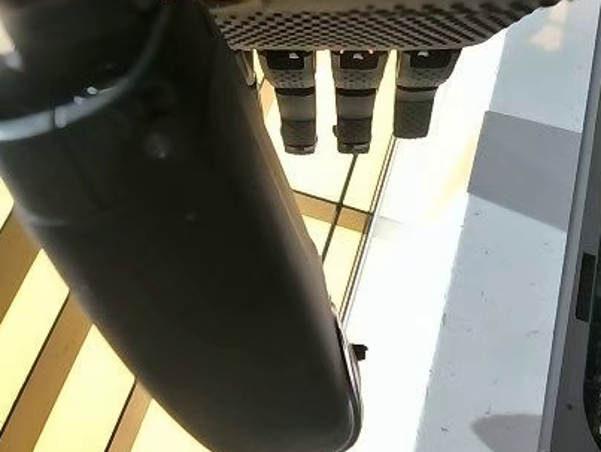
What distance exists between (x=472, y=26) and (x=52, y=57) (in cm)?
5.7

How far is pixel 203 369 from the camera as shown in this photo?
2.54 inches

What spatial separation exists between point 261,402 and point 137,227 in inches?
1.50

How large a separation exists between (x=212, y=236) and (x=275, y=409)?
37 millimetres

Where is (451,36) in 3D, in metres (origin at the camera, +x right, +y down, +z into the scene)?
(0.026, -0.033, 0.078)

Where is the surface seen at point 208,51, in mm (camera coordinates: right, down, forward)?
(-9, -18, 47)

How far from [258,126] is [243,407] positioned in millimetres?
45

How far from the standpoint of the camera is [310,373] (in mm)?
71

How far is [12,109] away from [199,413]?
0.166 feet

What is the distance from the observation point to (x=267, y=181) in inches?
2.12

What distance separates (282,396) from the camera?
72mm

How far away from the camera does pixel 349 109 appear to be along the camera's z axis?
16.9 centimetres

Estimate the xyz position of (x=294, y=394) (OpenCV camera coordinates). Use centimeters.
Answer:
(-0.1, 2.7, 7.3)

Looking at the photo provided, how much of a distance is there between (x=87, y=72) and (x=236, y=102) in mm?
14

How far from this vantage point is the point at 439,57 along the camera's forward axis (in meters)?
0.122

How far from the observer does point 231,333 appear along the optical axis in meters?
0.061

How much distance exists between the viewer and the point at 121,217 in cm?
4.8

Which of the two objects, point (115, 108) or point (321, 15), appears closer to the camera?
point (115, 108)

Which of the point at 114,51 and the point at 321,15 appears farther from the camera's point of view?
the point at 321,15

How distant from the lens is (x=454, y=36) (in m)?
0.078
